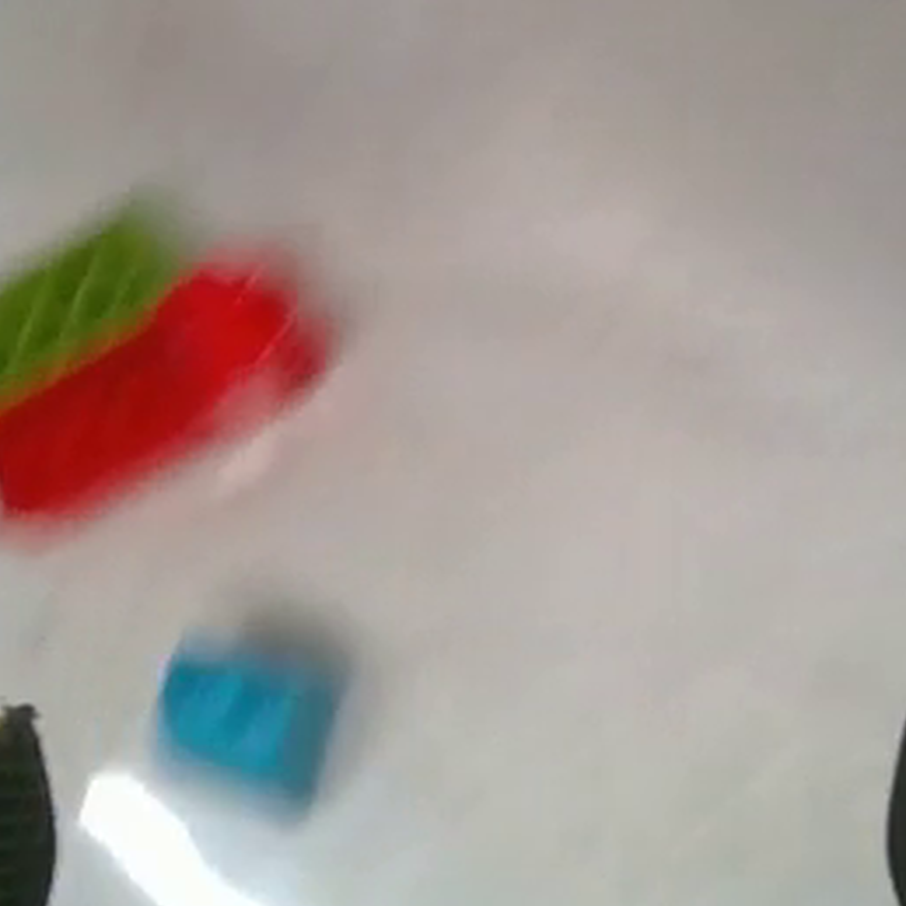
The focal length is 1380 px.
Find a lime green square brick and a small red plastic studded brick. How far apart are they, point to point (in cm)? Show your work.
Lime green square brick: at (82, 299), depth ≈ 35.0 cm
Small red plastic studded brick: at (229, 348), depth ≈ 32.3 cm
Difference in the image plane ≈ 4.3 cm
Depth difference = 35.0 - 32.3 = 2.7 cm
Distance = sqrt(difference in the image plane^2 + depth difference^2) = sqrt(4.3^2 + 2.7^2) = 5.1 cm
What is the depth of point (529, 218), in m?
0.343
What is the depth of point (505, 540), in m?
0.321
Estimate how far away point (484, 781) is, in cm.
30.6
